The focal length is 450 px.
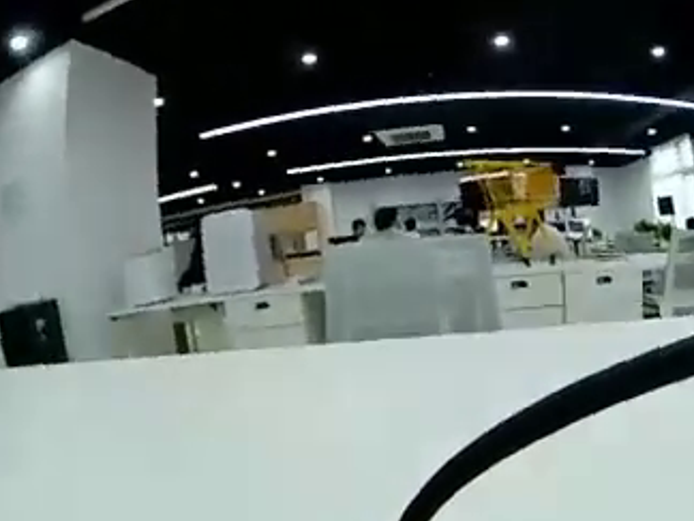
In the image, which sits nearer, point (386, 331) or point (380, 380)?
point (380, 380)

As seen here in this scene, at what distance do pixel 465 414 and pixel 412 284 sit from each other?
0.854m

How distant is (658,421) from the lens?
28.3cm

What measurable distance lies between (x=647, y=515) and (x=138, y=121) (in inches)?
145.11

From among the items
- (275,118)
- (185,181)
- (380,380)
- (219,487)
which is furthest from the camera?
(185,181)

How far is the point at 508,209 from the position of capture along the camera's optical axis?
2257mm

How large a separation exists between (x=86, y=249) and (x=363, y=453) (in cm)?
279.1

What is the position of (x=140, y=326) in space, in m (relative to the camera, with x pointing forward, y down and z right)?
(2.973, 0.420, -1.479)

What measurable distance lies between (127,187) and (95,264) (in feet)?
2.264

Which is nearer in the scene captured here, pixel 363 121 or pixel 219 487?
pixel 219 487

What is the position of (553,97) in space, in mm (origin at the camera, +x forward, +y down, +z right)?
(4804, -2048, 2384)

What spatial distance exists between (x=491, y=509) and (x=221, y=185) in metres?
5.968

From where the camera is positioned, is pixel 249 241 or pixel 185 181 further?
pixel 185 181

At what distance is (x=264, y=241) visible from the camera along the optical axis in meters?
2.385

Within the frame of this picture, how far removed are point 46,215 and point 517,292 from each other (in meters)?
2.733

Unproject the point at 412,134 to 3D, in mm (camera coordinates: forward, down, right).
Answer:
(5431, -1580, 771)

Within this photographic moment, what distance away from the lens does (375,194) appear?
5.747 m

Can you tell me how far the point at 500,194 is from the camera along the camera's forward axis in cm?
227.3

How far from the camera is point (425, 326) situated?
119.5 centimetres

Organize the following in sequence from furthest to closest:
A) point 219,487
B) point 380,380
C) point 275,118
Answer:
point 275,118, point 380,380, point 219,487

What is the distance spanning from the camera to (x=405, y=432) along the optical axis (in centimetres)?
35.0

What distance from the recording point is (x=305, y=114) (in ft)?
16.866

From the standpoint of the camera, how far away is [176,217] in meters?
6.085
